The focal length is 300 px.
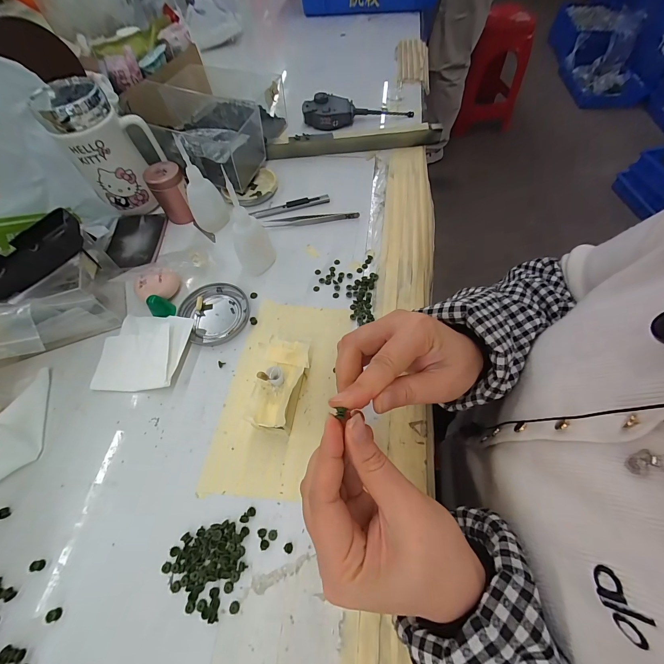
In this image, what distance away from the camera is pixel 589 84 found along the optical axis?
184.6cm

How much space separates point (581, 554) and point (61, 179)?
623 millimetres

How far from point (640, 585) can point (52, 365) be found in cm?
48.2

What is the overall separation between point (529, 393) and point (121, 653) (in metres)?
0.352

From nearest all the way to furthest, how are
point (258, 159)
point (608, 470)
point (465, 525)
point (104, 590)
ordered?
point (608, 470) < point (465, 525) < point (104, 590) < point (258, 159)

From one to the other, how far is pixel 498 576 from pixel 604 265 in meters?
0.271

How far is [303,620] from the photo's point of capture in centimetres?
21.3

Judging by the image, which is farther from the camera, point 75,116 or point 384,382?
point 75,116

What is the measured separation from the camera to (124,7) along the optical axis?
51.6cm

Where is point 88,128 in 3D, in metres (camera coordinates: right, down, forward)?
(-0.280, -0.233, 0.341)

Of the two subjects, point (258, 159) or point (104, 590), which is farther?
point (258, 159)

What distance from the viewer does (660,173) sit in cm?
143.8

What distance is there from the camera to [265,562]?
0.231 meters

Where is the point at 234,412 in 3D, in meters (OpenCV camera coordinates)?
(-0.095, 0.078, 0.289)

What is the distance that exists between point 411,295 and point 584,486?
0.726ft

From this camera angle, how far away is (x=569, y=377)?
0.669 feet

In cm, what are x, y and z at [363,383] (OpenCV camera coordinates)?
(1.9, 3.1, 17.9)

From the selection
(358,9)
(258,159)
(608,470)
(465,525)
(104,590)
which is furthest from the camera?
(358,9)

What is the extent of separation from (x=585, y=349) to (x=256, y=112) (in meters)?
0.477

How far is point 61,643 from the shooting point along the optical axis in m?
0.215

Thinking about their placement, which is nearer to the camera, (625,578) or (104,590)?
(625,578)

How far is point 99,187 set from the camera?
0.388 metres

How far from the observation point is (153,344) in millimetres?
309
